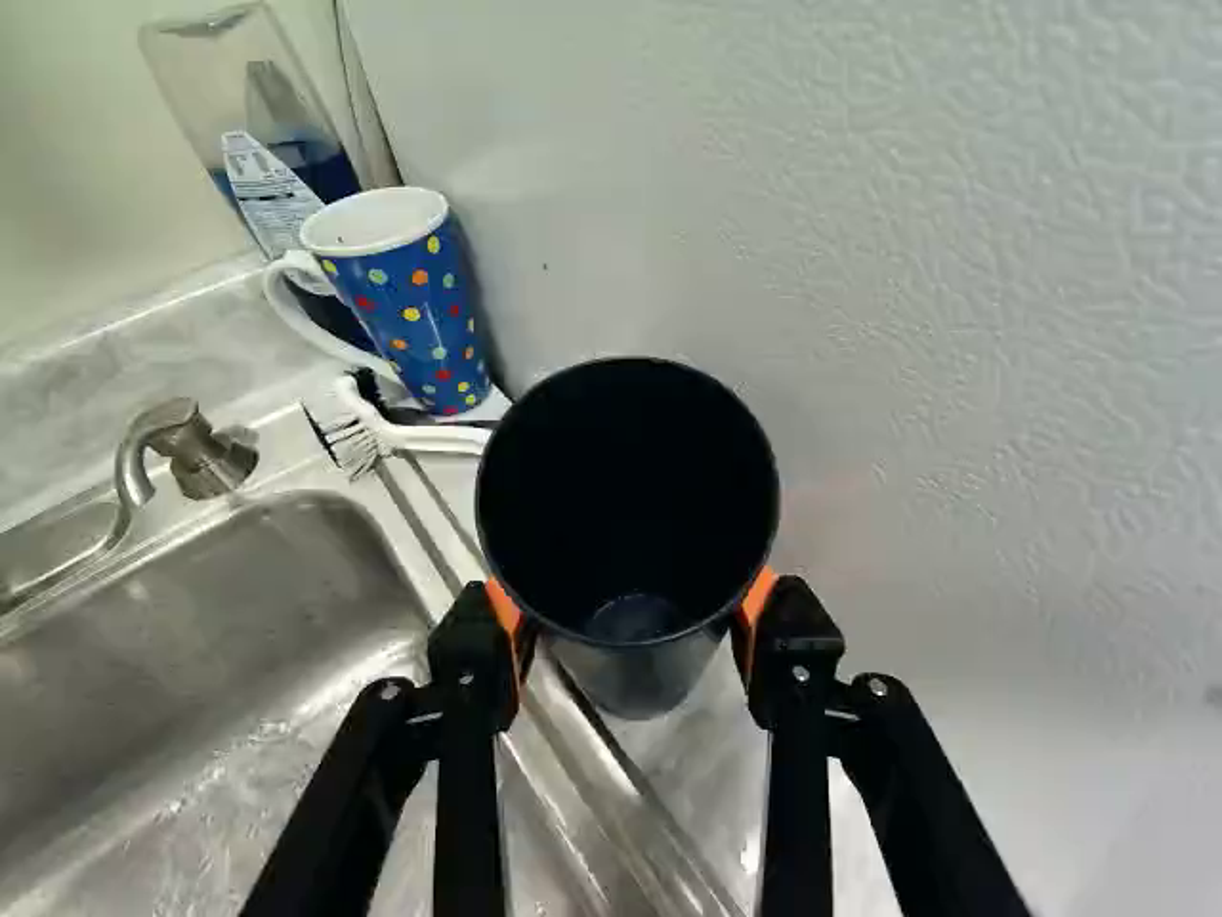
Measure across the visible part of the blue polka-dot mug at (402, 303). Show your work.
Physical size ~ 12.7 cm
Endpoints: (289, 322), (471, 292)
Apparent size = sqrt((471 - 289)**2 + (322 - 292)**2) = 184 px
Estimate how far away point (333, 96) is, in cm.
30.5
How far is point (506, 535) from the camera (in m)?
0.13
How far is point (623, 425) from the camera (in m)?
0.14
